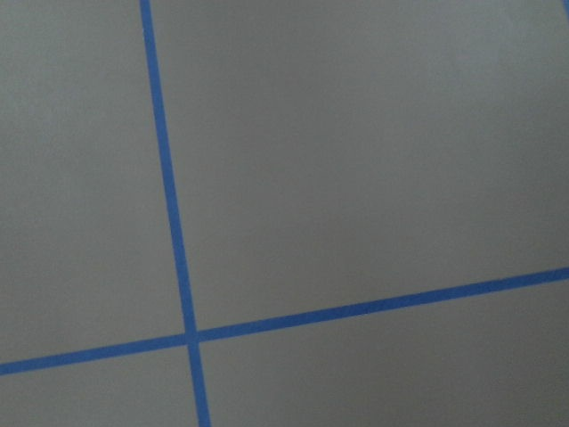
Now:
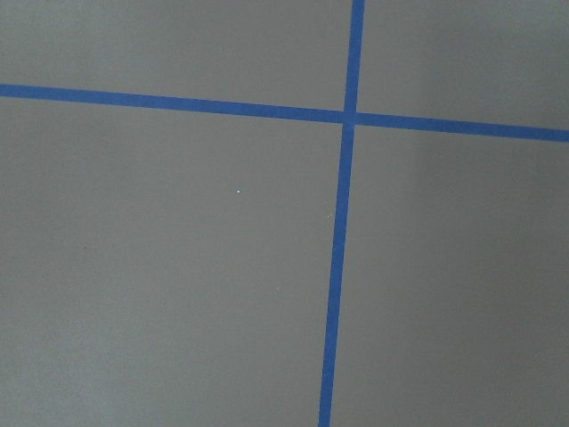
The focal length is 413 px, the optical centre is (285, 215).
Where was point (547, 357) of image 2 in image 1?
out of view
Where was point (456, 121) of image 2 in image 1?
[292, 315]
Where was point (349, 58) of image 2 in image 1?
[180, 283]
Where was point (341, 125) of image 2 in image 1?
[186, 346]
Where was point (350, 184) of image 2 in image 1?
[208, 402]
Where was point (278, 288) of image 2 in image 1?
out of view
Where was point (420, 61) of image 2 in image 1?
[245, 269]
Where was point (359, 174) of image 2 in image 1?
[214, 389]
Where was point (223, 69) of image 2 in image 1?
[69, 322]
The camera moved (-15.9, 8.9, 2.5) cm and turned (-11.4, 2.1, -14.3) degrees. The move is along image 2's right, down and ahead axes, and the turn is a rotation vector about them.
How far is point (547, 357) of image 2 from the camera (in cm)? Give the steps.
Match in image 1: out of view, so can't triangulate
Estimated depth: about 35.2 cm
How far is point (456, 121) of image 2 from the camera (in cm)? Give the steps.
Match in image 1: (292, 315)
Lens distortion: small
Without the rotation = (292, 315) rotated by (11.4, -2.1, 14.3) degrees = (263, 229)
Parallax in x = 263 - 456 = -193 px
Pixels from centre = 263 - 285 = -22 px
Depth = (focal length * move right - pixels from centre * move ahead) / parallax = (413 * (-15.9) - (-22) * 2.5) / (-193) = (-6566.7 - (-55)) / (-193) = -6511.7 / (-193) = 33.7 cm
